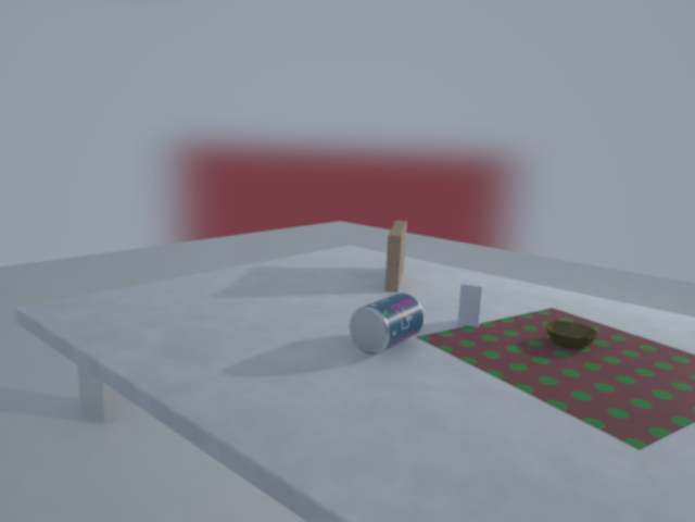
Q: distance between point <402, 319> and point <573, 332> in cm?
31.8
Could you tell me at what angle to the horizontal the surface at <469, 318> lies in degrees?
90
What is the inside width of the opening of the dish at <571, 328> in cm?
7.9
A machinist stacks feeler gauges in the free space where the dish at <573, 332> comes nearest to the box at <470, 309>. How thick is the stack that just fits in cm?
10.9
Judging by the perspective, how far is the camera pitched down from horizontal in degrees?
13
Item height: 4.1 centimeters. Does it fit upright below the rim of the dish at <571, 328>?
no
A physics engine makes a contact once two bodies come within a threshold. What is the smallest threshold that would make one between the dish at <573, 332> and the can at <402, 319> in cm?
20.5
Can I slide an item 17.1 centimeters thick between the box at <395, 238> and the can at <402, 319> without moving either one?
yes
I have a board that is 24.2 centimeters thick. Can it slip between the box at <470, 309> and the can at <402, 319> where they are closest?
no
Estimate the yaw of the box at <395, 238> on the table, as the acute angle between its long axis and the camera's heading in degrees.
9
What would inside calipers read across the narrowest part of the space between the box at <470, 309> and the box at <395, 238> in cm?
19.4
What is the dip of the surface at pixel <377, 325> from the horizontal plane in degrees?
89
